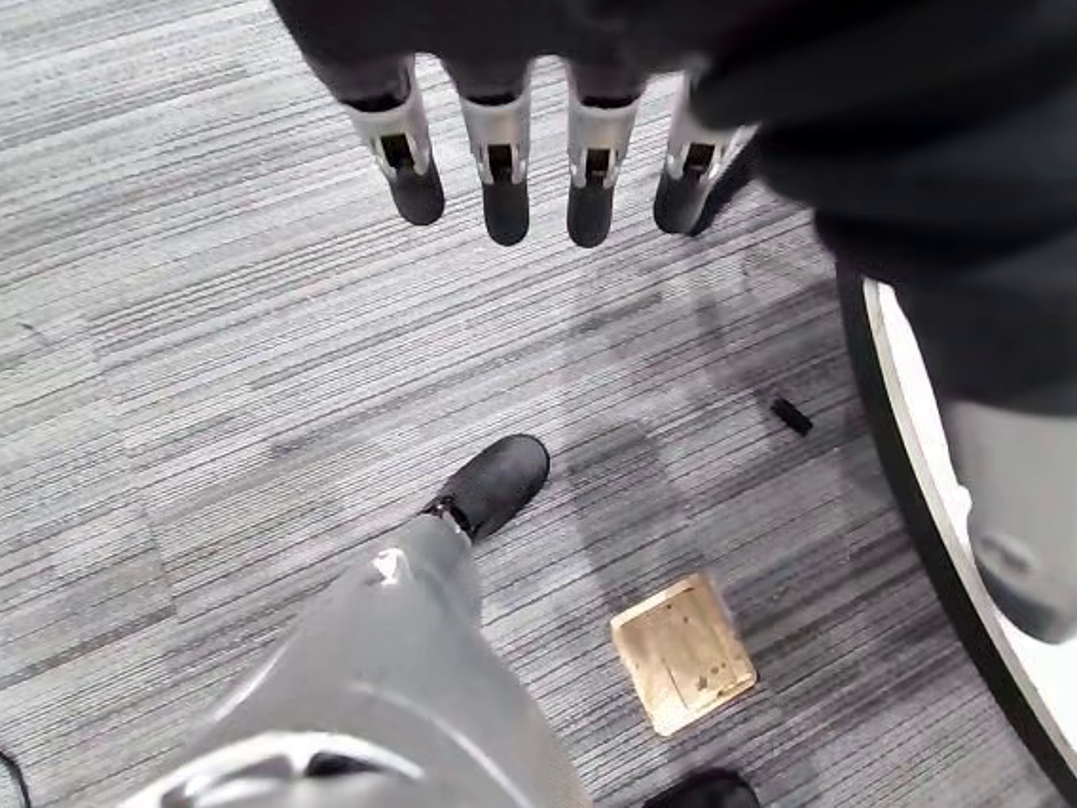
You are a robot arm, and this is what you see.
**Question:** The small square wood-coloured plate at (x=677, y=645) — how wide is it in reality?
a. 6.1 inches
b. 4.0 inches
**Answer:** b. 4.0 inches

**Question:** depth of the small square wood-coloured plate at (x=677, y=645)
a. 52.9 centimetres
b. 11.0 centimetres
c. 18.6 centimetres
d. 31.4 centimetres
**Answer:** a. 52.9 centimetres

